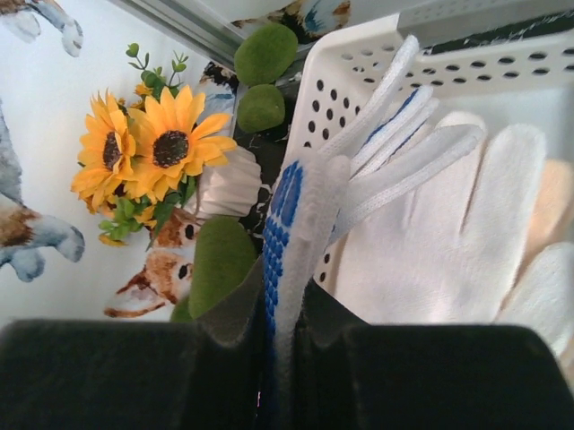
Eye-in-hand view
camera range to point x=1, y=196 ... 28.6 cm
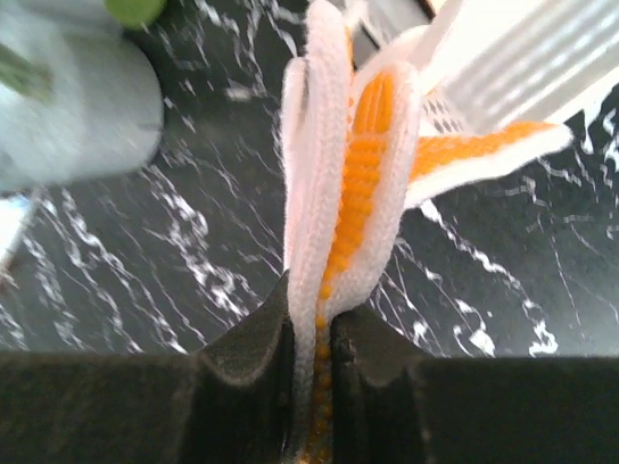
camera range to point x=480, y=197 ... 31.3 cm
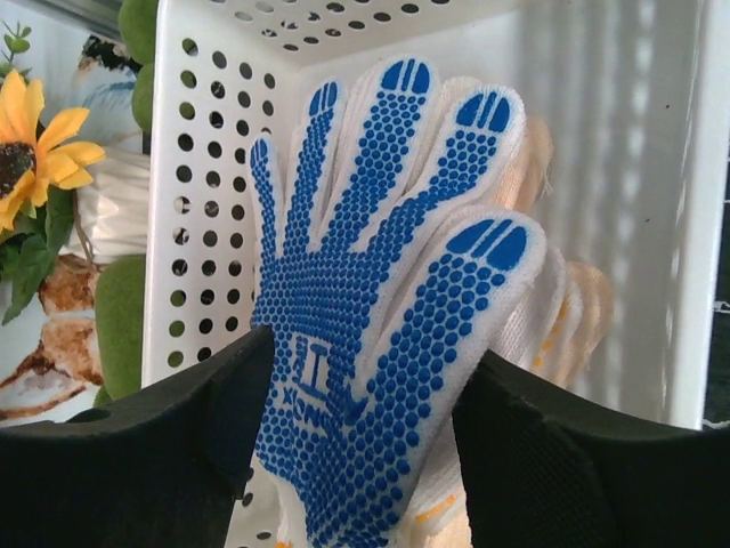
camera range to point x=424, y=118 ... 16.3 cm
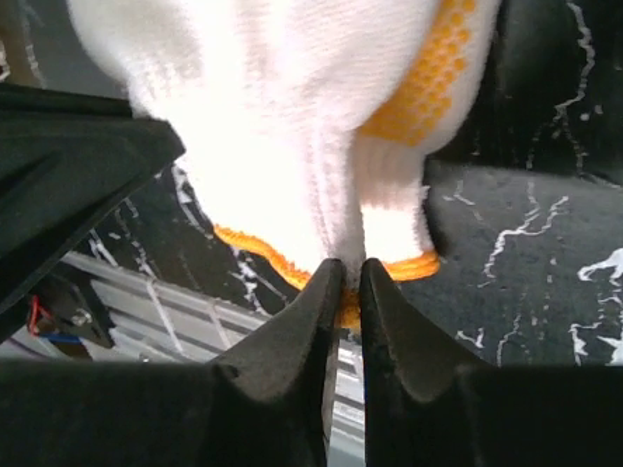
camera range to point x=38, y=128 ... 15.3 cm
